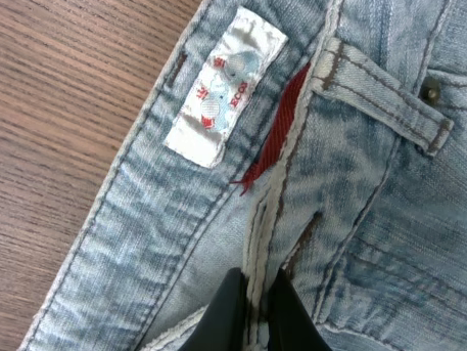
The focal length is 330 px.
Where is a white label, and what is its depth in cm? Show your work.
Location: (244, 52)
Edges: (186, 158), (262, 20)
Size in pixels = √((262 − 186)² + (158 − 20)²) = 158 px
Actual size ≈ 5.0 cm
Depth = focal length × actual size ÷ size in pixels = 330 × 5.0 ÷ 158 = 10.4 cm
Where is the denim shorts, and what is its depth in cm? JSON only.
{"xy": [415, 207], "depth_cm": 12.9}
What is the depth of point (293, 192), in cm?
11.3
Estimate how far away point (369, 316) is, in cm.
14.1
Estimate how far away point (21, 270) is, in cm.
12.5
